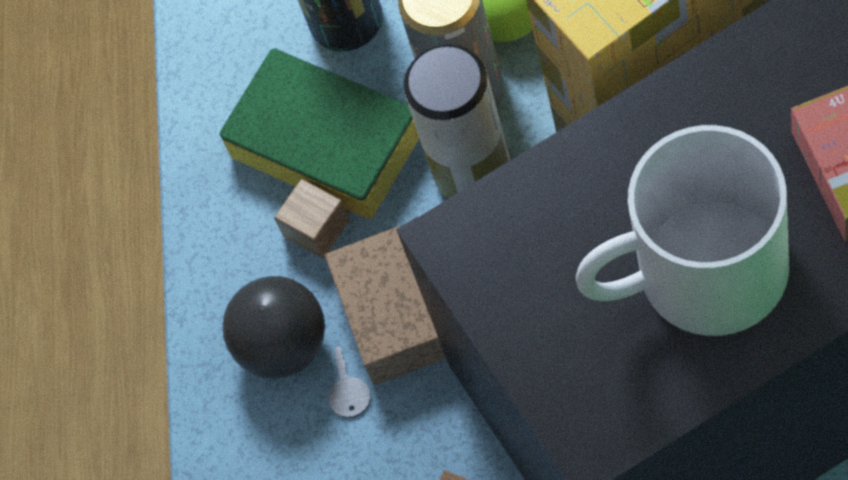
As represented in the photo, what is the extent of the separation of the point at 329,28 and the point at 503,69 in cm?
12.2

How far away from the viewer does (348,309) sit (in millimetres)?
1573

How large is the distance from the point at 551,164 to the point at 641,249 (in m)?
0.13

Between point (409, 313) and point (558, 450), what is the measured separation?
265 millimetres

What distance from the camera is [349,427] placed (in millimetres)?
1579

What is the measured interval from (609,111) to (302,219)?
0.934 ft

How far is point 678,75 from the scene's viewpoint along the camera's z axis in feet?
4.61

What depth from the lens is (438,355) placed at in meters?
1.58

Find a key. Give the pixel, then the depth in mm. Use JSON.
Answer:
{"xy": [348, 392], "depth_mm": 1586}

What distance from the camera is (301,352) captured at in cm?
155.7

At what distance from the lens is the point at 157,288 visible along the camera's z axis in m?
2.69

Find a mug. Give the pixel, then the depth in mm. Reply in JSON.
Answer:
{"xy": [702, 220], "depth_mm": 1362}

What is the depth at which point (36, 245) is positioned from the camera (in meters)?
2.73

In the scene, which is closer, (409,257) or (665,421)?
(665,421)

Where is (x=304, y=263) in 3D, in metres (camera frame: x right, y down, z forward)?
(-0.080, 0.016, 1.632)

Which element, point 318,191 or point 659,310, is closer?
point 659,310

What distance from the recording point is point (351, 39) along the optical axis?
1676mm

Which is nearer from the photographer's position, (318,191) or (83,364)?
(318,191)

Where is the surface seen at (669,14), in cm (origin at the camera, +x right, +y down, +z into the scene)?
(14.4, -13.2, 142.8)
